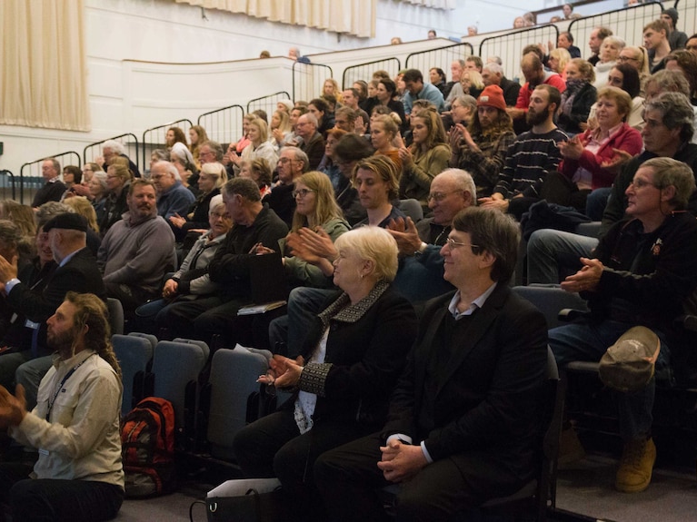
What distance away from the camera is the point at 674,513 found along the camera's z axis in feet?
8.96

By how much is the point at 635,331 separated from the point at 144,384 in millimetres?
2306

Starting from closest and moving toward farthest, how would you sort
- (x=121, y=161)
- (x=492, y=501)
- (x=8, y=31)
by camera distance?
(x=492, y=501) < (x=121, y=161) < (x=8, y=31)

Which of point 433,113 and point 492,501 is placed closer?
point 492,501

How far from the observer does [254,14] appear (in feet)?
47.7

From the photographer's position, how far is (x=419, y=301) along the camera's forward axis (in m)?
3.52

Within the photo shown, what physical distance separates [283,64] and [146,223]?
808cm

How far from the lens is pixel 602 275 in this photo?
3.10 meters

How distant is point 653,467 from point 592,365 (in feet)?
1.72

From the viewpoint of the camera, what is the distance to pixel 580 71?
20.8 ft

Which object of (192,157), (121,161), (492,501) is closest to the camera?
(492,501)

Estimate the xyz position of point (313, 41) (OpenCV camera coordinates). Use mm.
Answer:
(-653, -4153, 15368)

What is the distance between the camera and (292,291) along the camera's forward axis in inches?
158

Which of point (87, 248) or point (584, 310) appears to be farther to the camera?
point (87, 248)

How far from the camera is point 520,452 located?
7.91ft

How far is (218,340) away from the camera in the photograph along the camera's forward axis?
4075mm

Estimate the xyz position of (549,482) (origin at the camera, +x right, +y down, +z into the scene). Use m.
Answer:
(0.62, 0.68, 2.51)

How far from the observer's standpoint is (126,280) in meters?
5.21

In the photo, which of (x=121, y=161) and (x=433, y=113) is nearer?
(x=433, y=113)

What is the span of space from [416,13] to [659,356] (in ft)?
48.5

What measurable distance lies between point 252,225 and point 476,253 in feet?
7.80

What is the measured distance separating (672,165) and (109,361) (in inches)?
92.5

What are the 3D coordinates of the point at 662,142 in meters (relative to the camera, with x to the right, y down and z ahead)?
(1.42, -0.54, 3.70)
